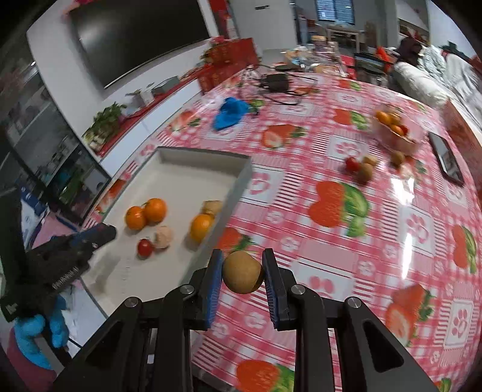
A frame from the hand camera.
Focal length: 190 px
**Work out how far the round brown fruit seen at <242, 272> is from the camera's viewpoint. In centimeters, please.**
9.9cm

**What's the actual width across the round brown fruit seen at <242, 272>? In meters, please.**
0.027m

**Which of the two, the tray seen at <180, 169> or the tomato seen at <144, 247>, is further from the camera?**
the tray

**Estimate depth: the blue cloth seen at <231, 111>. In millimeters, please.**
398mm

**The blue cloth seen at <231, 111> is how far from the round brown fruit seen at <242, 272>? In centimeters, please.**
39.7cm

